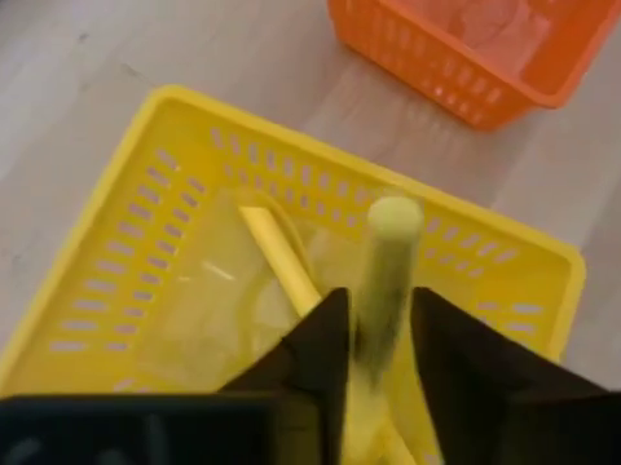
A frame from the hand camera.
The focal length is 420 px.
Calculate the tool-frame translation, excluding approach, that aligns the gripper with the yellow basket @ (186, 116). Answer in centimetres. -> 7 cm left; 4 cm up
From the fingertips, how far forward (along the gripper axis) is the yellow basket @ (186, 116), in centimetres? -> 5 cm
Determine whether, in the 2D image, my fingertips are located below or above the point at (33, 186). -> below
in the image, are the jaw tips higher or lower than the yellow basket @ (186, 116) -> lower
